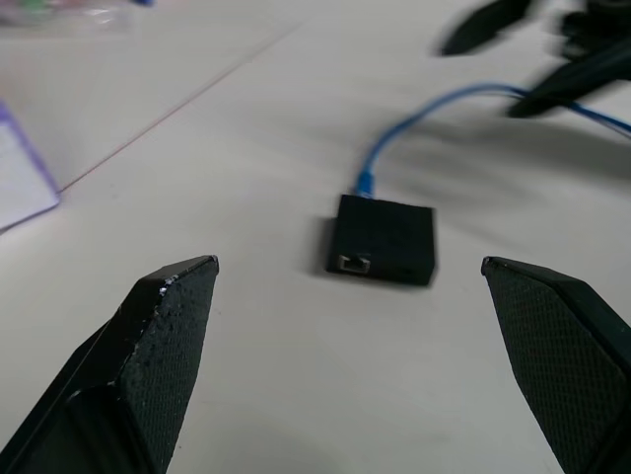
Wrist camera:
What's the range from the camera to the spot at pixel (x=373, y=137)? Answer in a sentence. -> The z-distance from the camera to the spot at pixel (x=373, y=137) is 10.9 in.
What's the range from the camera to the spot at pixel (x=139, y=135)? Answer in a sentence. -> The z-distance from the camera to the spot at pixel (x=139, y=135) is 10.7 in.
What's the range from the camera to the spot at pixel (x=151, y=146)? Answer in a sentence. -> The z-distance from the camera to the spot at pixel (x=151, y=146) is 10.3 in.
What's the range from the camera to the spot at pixel (x=492, y=202)? Answer in a sentence. -> The z-distance from the camera to the spot at pixel (x=492, y=202) is 9.4 in.
What's the range from the camera to the spot at pixel (x=479, y=195)? Answer in a sentence. -> The z-distance from the camera to the spot at pixel (x=479, y=195) is 9.5 in.
What's the range from the camera to the spot at pixel (x=45, y=21)? Answer in a sentence. -> The z-distance from the camera to the spot at pixel (x=45, y=21) is 14.7 in.
Estimate depth: the spot at pixel (x=153, y=438). Answer in a sentence. -> Measured from the camera, the spot at pixel (x=153, y=438) is 2.5 in away.
